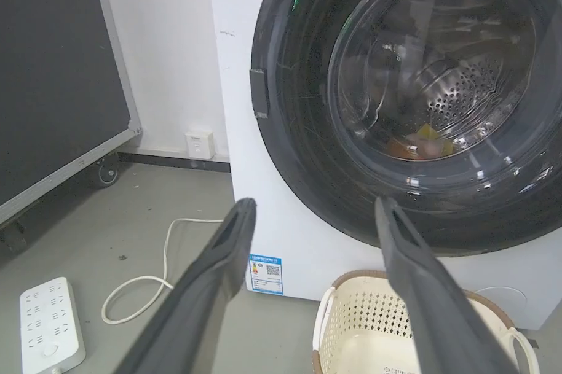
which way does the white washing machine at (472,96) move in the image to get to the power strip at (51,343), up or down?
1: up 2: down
2

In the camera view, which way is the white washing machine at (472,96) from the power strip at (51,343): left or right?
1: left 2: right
2

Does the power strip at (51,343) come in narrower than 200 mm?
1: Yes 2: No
1

